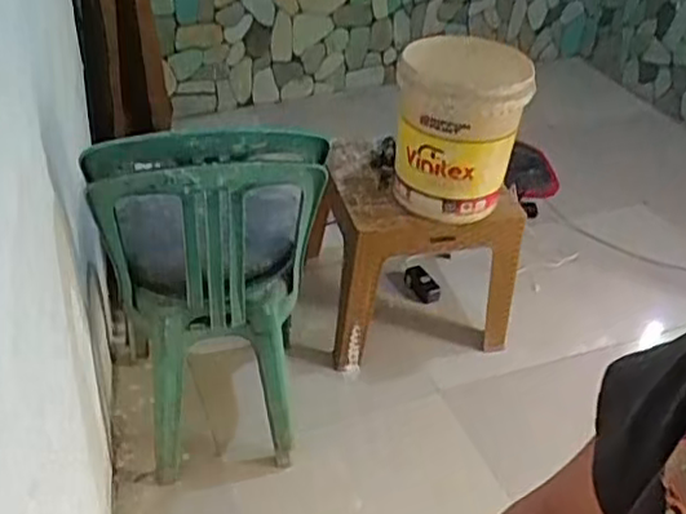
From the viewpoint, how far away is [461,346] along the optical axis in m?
2.17

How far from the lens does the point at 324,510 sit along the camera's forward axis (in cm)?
176.8

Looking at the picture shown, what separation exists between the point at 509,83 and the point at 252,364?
38.73 inches

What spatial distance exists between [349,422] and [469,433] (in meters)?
0.35

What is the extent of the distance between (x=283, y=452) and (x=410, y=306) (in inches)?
26.01

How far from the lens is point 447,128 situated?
170.0 cm

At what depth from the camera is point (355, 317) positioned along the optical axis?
196.1 cm

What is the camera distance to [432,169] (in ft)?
5.78

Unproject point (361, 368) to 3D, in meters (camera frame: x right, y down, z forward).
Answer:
(0.048, 0.297, 1.982)

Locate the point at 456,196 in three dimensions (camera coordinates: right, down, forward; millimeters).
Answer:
(275, -146, 1812)

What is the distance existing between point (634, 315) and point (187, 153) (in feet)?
6.58

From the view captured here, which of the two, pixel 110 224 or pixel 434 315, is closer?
pixel 110 224

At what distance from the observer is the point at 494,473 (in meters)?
1.96

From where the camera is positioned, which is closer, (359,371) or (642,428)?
(642,428)

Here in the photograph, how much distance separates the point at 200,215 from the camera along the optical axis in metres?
1.34

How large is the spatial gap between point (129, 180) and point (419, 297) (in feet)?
4.20

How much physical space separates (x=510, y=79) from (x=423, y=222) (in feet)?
1.28

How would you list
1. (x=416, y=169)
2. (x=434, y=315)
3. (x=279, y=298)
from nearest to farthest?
(x=279, y=298) → (x=416, y=169) → (x=434, y=315)

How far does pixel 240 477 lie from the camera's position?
1740 millimetres

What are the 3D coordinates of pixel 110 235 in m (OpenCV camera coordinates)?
(-0.416, -0.038, 1.332)

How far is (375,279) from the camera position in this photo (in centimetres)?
186.0

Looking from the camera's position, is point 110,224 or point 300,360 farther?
point 300,360

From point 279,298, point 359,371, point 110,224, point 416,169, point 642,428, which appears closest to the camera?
point 642,428
